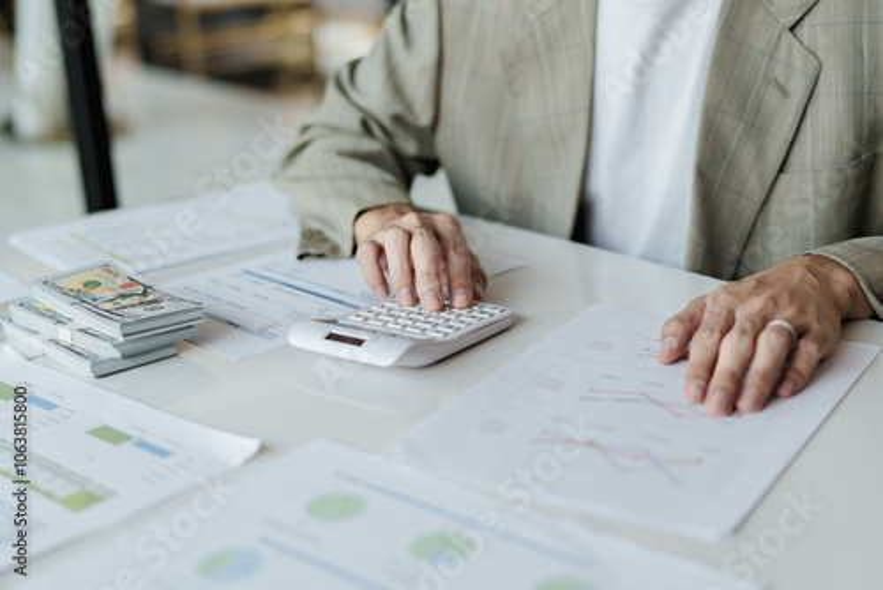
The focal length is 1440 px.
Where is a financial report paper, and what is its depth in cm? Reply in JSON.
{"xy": [278, 297], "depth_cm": 115.5}
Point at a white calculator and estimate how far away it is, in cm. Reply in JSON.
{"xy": [401, 332], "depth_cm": 103.2}
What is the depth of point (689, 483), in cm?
85.3
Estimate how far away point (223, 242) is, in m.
1.294
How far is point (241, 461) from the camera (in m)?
0.887
